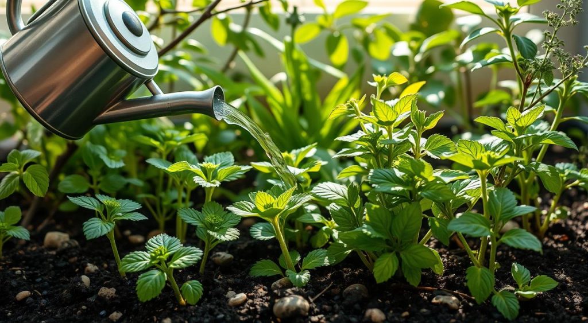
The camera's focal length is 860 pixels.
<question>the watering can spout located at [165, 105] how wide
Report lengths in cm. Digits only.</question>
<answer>3.0</answer>
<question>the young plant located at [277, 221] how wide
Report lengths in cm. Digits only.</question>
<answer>8.1</answer>
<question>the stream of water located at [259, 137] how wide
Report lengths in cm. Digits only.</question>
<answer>1.1</answer>
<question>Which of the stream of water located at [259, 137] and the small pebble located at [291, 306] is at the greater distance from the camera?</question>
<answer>stream of water</answer>
